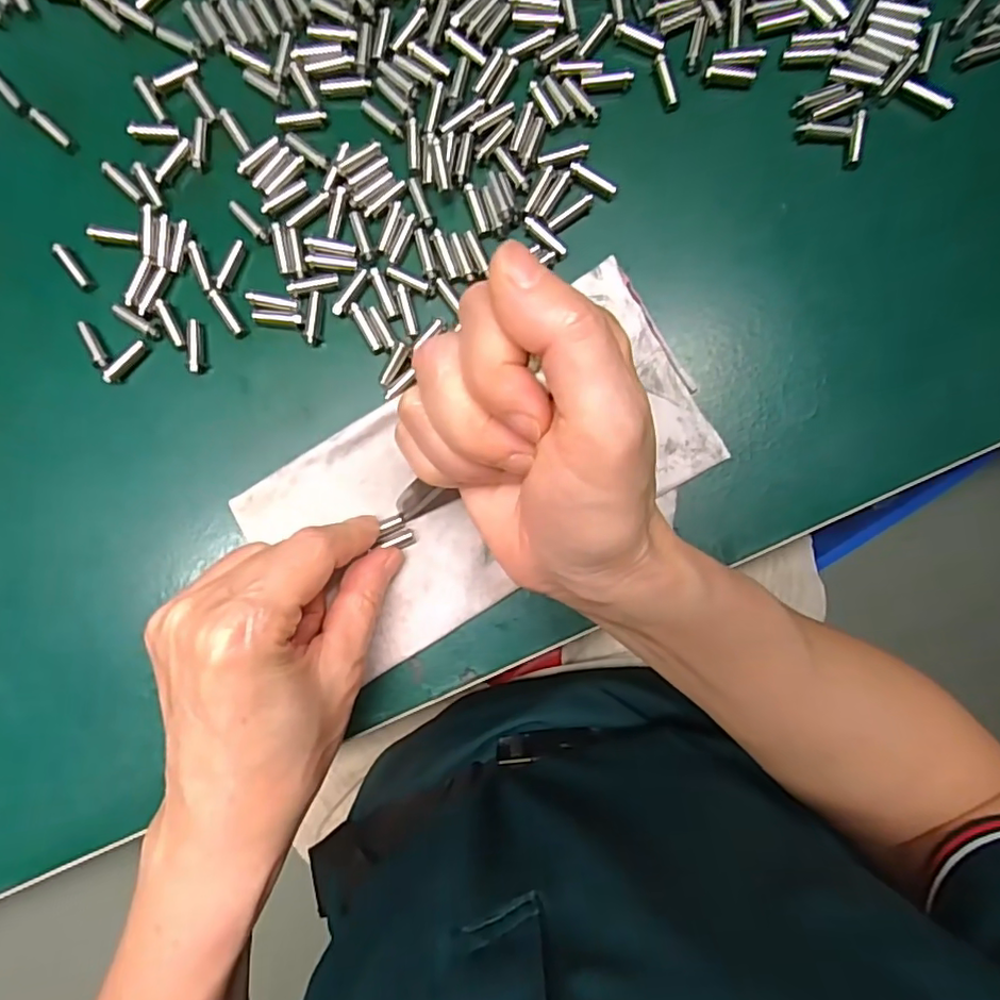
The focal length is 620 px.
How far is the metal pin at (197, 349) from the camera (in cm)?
24.8
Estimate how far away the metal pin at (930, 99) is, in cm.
24.4
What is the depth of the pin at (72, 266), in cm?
25.1
